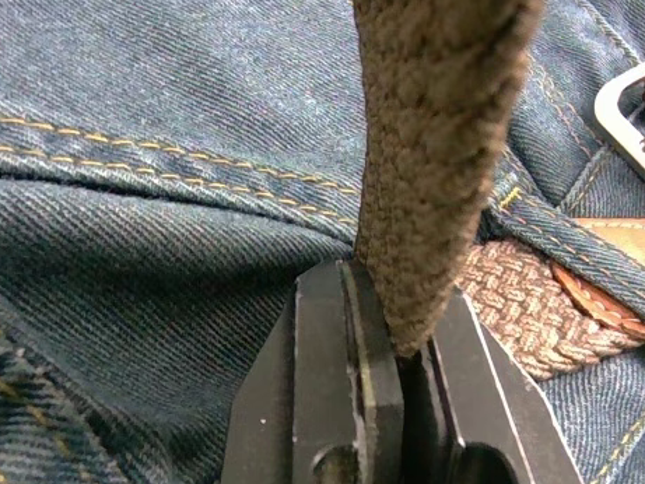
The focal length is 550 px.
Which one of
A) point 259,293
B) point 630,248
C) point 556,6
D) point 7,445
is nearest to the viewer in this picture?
point 7,445

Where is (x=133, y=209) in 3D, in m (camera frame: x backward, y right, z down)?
(-0.082, -0.028, -0.005)

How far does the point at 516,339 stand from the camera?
0.099 metres

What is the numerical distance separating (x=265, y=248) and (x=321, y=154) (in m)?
0.028

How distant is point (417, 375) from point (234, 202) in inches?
1.75

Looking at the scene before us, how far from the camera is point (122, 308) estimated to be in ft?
0.267

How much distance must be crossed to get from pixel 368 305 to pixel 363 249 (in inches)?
0.48

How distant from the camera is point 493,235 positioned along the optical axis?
0.115 metres

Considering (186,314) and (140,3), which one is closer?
(186,314)

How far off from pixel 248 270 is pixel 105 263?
2.1 centimetres

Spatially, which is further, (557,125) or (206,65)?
(557,125)

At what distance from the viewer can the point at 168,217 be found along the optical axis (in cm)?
8.4

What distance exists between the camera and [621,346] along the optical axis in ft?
0.336

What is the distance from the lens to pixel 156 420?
7.5cm

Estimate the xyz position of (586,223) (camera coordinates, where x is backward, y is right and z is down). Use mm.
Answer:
(-120, 58, -4)

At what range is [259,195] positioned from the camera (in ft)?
0.315

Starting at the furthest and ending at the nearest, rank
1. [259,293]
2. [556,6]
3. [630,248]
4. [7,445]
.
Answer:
[556,6], [630,248], [259,293], [7,445]

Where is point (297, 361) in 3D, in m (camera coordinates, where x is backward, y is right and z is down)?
(-0.063, -0.003, 0.013)

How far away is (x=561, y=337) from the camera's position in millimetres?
101

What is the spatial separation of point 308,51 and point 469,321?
0.257 ft

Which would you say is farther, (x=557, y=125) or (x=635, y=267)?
(x=557, y=125)

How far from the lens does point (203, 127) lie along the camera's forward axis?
0.102 metres
